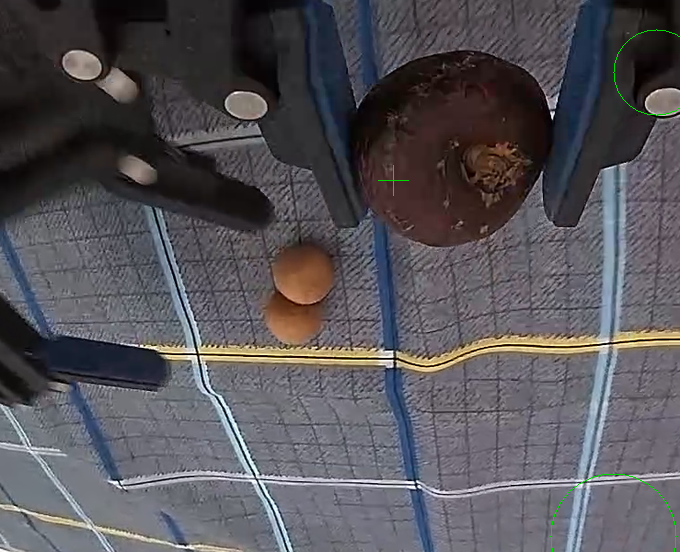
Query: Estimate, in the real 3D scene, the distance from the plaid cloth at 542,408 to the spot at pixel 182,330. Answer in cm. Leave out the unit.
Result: 18.7
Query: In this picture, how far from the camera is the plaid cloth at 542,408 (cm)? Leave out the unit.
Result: 26.4
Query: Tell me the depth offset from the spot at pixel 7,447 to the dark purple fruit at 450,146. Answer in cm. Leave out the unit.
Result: -30.8
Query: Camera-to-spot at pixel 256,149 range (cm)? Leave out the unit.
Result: 22.1
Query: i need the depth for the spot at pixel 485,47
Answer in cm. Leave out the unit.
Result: 17.9
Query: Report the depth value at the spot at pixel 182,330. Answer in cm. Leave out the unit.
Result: 28.3
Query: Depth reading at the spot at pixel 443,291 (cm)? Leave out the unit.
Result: 23.4
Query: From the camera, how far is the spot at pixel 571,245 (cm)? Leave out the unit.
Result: 21.4
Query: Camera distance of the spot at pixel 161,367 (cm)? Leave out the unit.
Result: 23.2
